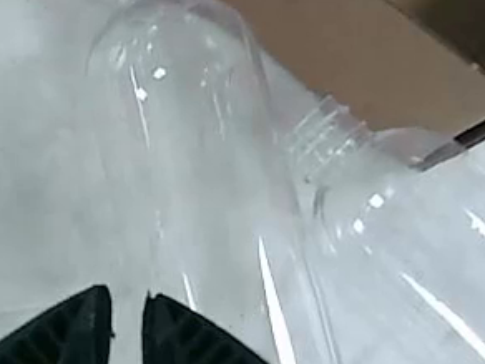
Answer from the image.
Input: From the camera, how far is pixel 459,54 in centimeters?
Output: About 18 centimeters
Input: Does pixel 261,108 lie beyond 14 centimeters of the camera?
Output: Yep
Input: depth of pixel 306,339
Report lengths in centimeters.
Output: About 20 centimeters
